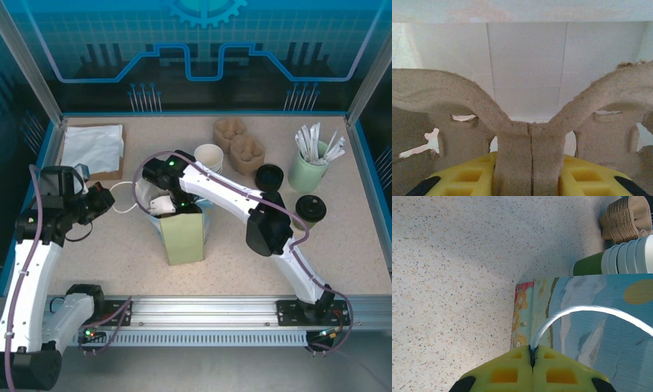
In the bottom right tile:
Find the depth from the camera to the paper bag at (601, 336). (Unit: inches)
6.5 inches
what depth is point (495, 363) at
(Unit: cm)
7.3 centimeters
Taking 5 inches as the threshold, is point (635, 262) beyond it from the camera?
yes
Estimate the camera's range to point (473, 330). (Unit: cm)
30.5 centimeters
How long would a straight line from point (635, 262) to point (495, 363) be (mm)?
299 millimeters
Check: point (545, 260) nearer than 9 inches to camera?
no
